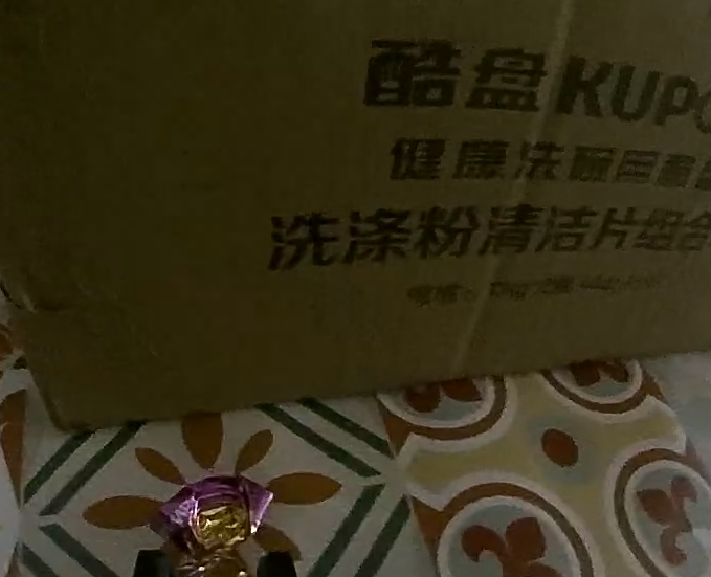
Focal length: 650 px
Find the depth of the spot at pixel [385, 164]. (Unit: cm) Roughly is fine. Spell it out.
eleven centimetres
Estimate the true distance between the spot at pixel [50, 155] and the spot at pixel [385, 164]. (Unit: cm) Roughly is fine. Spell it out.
six centimetres
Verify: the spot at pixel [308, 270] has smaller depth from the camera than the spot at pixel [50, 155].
no
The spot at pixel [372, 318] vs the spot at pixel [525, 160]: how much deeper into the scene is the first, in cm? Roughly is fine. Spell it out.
two centimetres
